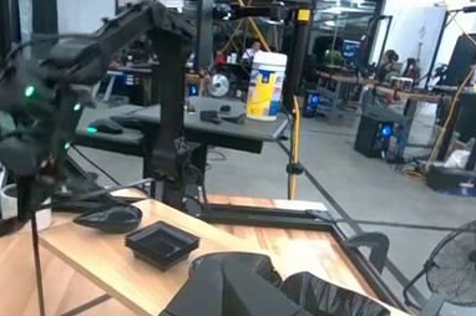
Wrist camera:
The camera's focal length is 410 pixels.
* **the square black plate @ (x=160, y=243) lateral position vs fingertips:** left 3.8 cm
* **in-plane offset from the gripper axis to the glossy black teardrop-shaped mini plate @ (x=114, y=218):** left 9.9 cm; down 13.6 cm
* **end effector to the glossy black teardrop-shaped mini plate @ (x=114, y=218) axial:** 37.5 cm
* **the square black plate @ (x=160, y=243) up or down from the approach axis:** down
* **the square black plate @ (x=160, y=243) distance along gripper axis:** 32.1 cm
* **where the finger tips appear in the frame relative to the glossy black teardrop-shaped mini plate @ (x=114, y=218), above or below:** below
